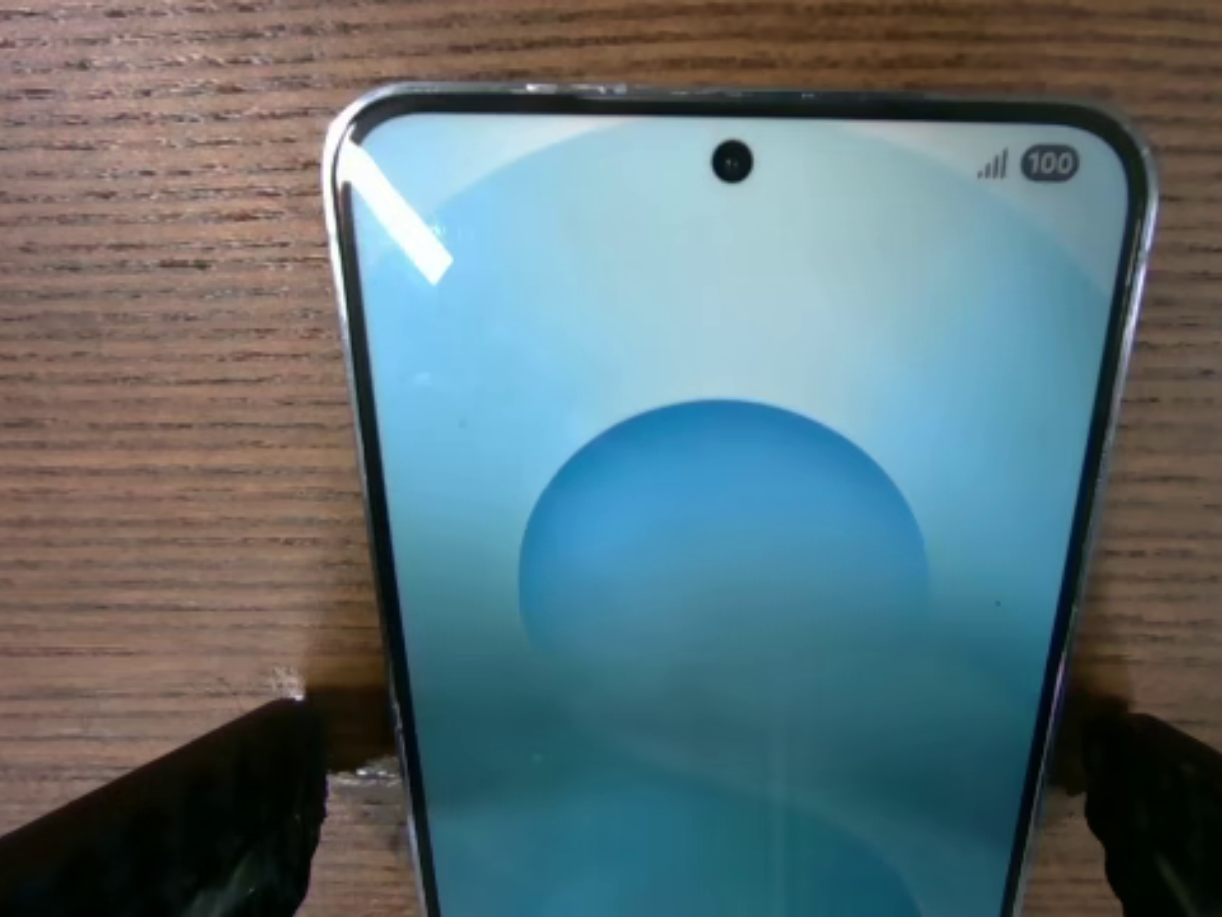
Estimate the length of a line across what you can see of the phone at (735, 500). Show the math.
Actual span ≈ 7.2 cm
Edge pixels: (367, 500), (1098, 500)
Span in pixels = 1098 - 367 = 731 px
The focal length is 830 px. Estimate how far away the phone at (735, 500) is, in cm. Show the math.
Distance = focal length × actual span / span in pixels = 830 × 7.2 / 731 = 8.2 cm
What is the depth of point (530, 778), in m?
0.091
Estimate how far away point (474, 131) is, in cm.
7.1
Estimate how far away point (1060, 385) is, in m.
0.076
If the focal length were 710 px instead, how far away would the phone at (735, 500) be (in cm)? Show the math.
Distance = focal length × actual span / span in pixels = 710 × 7.2 / 731 = 7.0 cm
